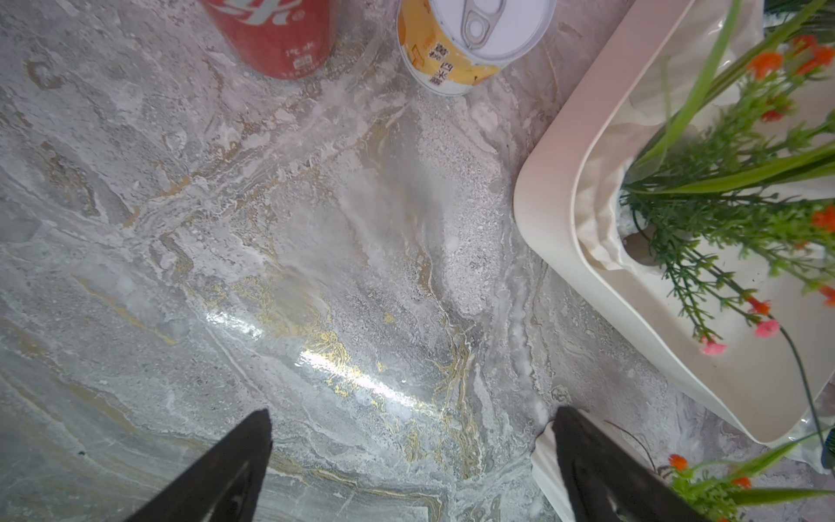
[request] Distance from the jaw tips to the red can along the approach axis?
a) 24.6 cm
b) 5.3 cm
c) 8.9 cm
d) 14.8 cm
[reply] c) 8.9 cm
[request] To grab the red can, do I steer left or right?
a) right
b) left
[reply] b) left
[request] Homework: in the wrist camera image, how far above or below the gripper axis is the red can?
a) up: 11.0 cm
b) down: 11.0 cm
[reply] a) up: 11.0 cm
